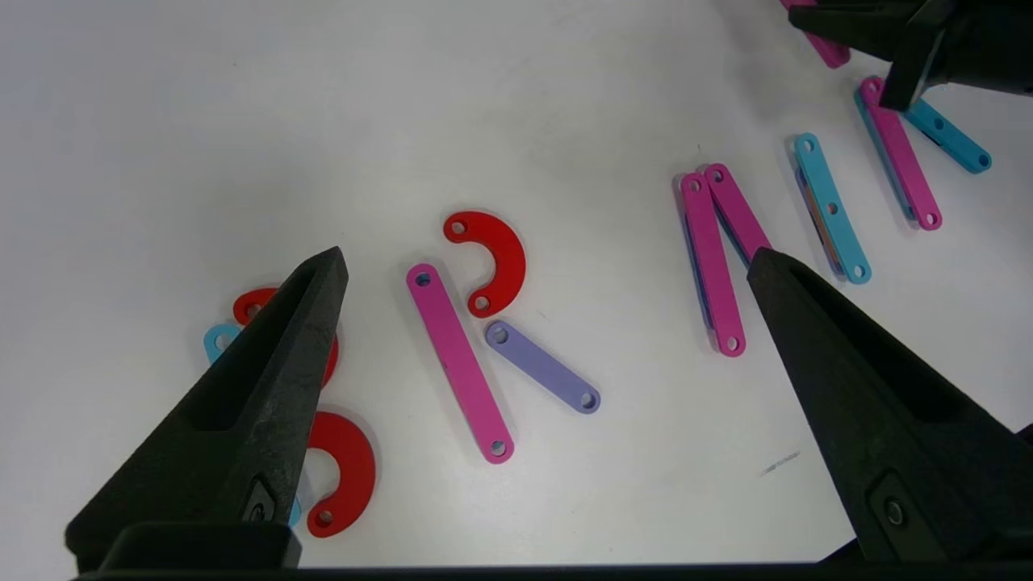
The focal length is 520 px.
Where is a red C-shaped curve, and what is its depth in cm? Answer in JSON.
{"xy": [471, 227], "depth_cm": 33.5}
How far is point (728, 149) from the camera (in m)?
0.38
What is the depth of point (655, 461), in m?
0.35
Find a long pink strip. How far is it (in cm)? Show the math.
Location: (708, 251)
Edges: (689, 173), (732, 356)
Size in the image = sqrt((732 - 689)^2 + (356 - 173)^2) = 188 px
Physical size ≈ 12.9 cm
Depth = focal length * physical size / size in the image = 520 * 12.9 / 188 = 35.7 cm
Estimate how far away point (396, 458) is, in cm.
31.3
